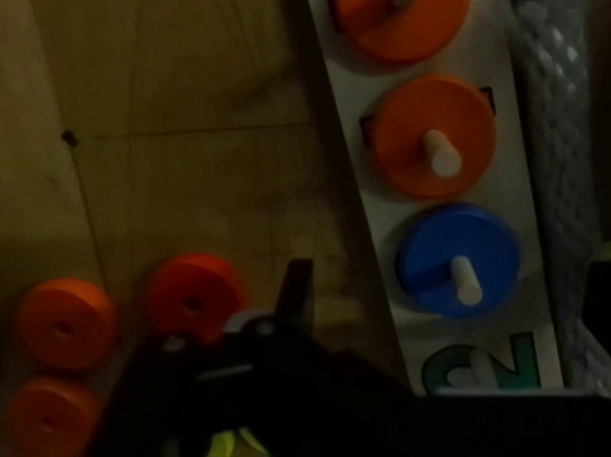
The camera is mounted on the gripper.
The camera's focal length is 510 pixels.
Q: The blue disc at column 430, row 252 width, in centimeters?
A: 3.8 cm
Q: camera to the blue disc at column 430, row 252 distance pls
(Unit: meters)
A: 0.158 m
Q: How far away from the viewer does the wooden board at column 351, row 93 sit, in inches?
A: 6.1 in
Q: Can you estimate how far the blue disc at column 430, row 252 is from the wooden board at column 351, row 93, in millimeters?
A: 55 mm
